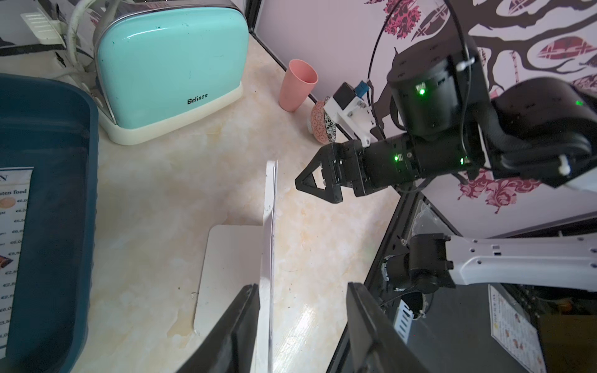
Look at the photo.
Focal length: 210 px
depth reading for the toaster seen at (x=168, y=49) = 286 millimeters
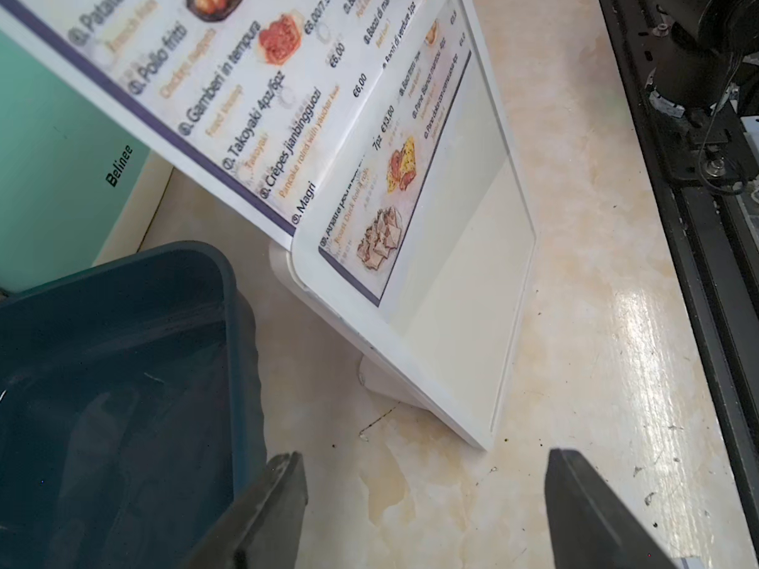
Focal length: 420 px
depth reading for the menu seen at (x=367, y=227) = 159 millimeters
